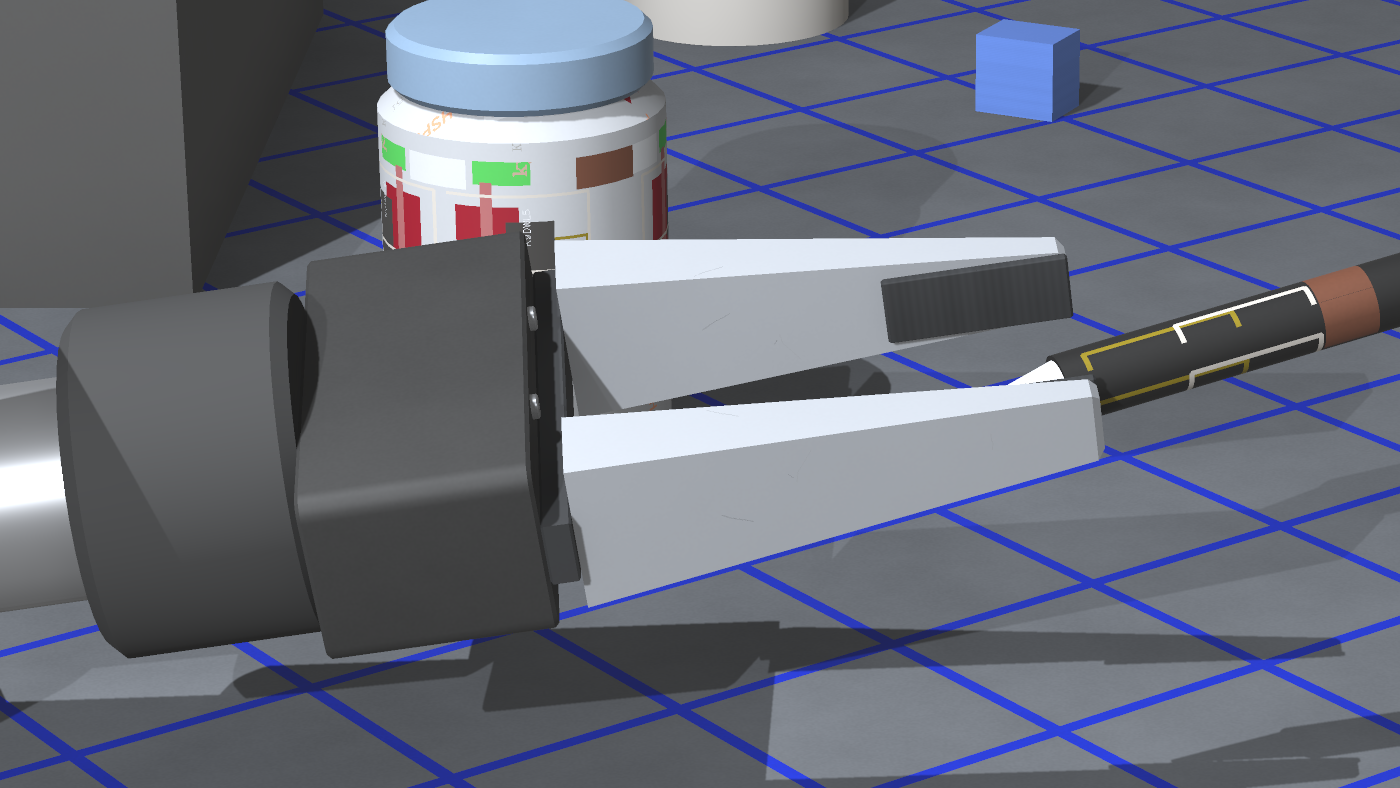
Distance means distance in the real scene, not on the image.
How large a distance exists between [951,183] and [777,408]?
437 mm

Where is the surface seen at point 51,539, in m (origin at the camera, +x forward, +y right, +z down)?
(0.874, -0.129, 0.029)

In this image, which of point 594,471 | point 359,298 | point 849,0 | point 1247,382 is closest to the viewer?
point 594,471

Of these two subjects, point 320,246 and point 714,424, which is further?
point 320,246

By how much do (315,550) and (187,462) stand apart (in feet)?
0.107

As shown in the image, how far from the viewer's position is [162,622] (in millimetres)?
873

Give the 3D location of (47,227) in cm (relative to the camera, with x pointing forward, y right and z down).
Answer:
(118.8, -17.6, -4.5)

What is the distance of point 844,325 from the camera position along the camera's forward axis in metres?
0.912

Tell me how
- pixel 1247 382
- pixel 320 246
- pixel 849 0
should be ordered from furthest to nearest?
pixel 849 0, pixel 320 246, pixel 1247 382

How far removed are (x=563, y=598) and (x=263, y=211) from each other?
1.002 feet

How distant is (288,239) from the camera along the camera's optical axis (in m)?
1.249

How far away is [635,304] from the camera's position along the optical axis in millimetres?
907

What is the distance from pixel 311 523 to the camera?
84.4 centimetres

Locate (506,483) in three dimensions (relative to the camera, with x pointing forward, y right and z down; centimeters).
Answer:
(84.2, -3.7, 1.7)

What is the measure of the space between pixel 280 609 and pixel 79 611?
0.137 m

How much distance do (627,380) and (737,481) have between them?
0.070 metres

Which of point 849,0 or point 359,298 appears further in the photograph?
point 849,0

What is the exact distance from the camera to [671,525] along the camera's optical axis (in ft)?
2.805

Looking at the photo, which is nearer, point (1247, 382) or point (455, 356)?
point (455, 356)

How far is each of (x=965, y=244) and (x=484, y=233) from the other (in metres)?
0.156

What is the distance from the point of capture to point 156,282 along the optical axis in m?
1.192

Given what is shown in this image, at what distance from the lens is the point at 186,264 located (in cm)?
119.0

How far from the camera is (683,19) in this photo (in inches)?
56.36
